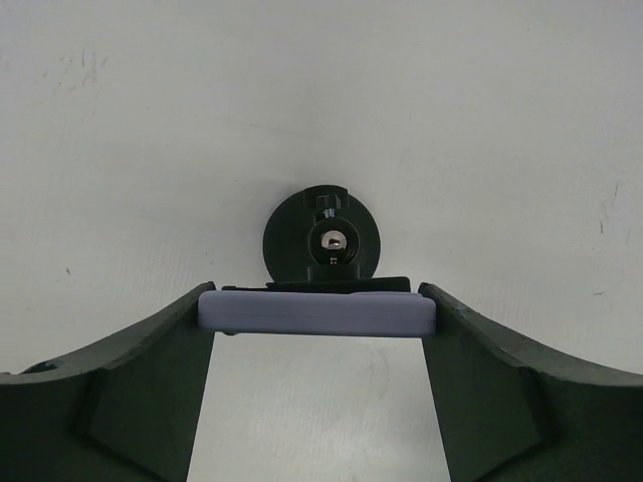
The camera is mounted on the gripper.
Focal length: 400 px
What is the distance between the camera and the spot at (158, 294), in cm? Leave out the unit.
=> 37.6
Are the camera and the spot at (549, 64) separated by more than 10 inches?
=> Yep.
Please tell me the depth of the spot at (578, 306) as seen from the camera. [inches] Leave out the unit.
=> 15.6
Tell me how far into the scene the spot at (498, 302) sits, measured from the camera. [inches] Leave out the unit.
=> 15.4
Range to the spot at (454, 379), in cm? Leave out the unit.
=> 10.7
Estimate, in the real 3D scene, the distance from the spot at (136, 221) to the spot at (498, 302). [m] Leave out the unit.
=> 0.364
